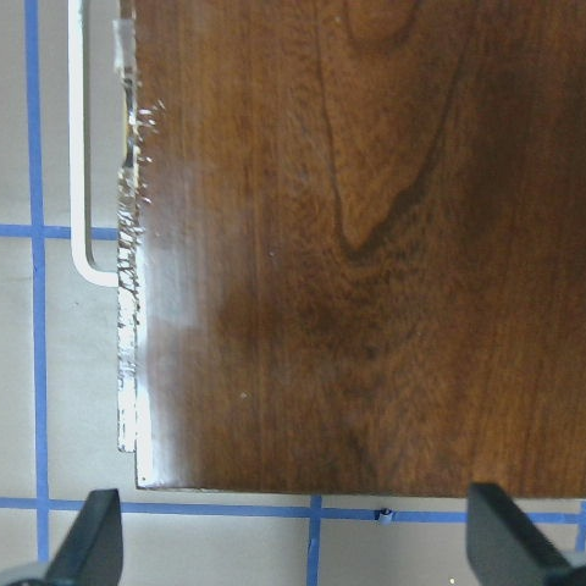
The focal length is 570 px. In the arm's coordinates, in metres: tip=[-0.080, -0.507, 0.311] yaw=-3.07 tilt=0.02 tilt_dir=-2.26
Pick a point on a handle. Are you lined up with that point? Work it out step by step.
Handle: pixel (84, 222)
Going straight down, the gripper lands at: (272, 395)
Offset right in the picture ≈ -0.097 m
Offset up in the picture ≈ 0.084 m
Picture right, in the arm's axes = (cos(yaw), sin(yaw)) = (cos(-3.07), sin(-3.07)) = (-0.997, -0.072)
Picture up, in the arm's axes = (-sin(yaw), cos(yaw)) = (0.072, -0.997)
Move = offset right · picture right + offset up · picture up = -0.097 · (-0.997, -0.072) + 0.084 · (0.072, -0.997) = (0.103, -0.077) m
Goal = tip + move = (-0.080, -0.507) + (0.103, -0.077) = (0.023, -0.584) m
Distance to move = √(0.103² + (-0.077)²) = 0.129 m
Lined up (within 0.02 m)? 0.129 ≥ 0.02, so no
